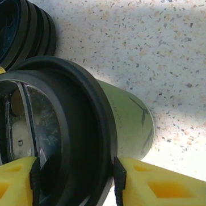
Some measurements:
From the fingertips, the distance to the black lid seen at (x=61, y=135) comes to 1.7 centimetres.
